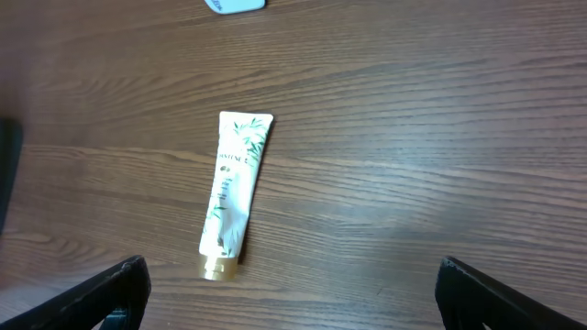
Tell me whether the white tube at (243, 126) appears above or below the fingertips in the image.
The white tube at (243, 126) appears above the fingertips in the image.
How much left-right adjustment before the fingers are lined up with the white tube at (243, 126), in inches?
Something like 2.5 inches left.
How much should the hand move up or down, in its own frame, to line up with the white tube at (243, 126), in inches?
Shift 1.8 inches down.
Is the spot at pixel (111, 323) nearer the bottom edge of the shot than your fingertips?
Yes.
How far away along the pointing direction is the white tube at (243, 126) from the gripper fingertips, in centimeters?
Approximately 30.0 centimeters.
